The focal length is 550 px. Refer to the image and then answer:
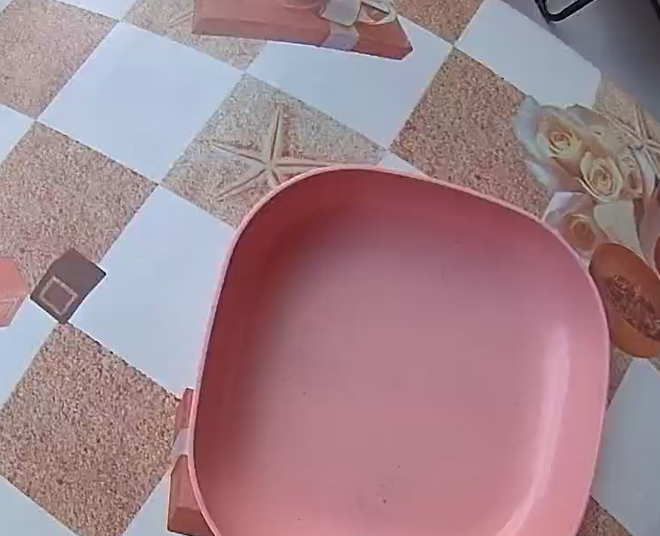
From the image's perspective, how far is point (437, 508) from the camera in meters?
0.18

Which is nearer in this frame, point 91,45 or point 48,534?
point 48,534

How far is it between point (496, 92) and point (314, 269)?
0.12m

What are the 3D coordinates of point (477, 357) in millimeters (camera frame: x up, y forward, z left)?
(-30, 199, -55)

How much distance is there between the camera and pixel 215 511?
0.513ft

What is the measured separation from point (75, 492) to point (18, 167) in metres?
0.13

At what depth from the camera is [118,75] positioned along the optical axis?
21.4 cm

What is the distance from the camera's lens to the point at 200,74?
0.712 feet

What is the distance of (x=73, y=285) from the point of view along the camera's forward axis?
188 mm

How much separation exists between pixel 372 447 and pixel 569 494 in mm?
75

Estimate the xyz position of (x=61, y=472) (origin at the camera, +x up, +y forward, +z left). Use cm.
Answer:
(-7.1, 16.8, 9.4)

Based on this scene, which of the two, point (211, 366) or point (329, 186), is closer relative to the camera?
point (211, 366)

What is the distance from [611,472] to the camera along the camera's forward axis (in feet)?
0.64

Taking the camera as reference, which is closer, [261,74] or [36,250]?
[36,250]

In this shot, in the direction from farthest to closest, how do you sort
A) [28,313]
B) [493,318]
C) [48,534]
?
[493,318]
[28,313]
[48,534]

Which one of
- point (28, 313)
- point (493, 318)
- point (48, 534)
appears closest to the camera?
point (48, 534)

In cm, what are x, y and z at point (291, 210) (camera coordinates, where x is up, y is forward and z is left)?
(1.9, 18.5, 1.2)

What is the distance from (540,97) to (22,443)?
25.6 centimetres

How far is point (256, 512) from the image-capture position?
172 mm

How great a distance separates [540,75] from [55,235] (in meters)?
0.22

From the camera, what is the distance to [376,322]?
198mm

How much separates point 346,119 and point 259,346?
0.318ft

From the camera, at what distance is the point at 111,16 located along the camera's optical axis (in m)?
0.22
